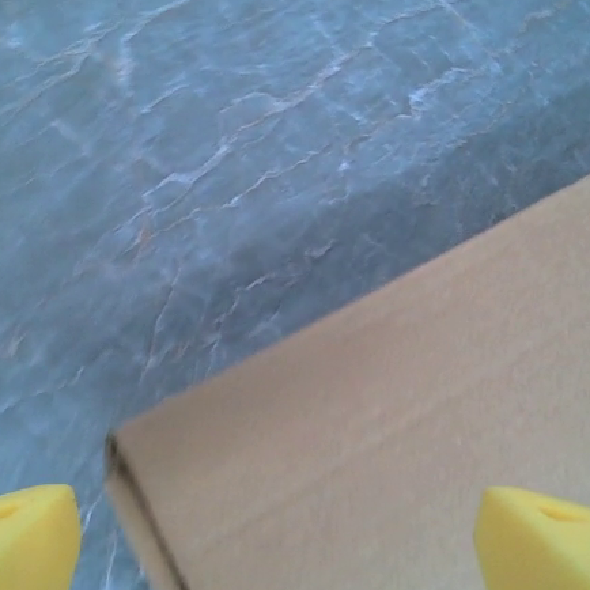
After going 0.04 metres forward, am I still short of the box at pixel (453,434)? yes
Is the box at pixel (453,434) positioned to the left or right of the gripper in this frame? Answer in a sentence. From the hand's current position, the box at pixel (453,434) is to the right.
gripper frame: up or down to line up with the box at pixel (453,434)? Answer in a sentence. In the gripper's own frame, pointing straight at the box at pixel (453,434) requires the gripper to move down.
